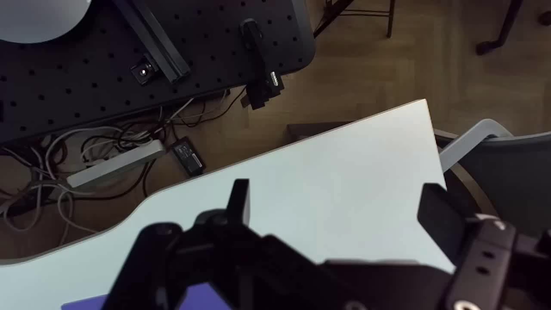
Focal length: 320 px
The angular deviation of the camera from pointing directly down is 14°.
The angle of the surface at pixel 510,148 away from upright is 5°.
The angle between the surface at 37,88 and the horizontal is 6°.
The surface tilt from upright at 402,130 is 90°.
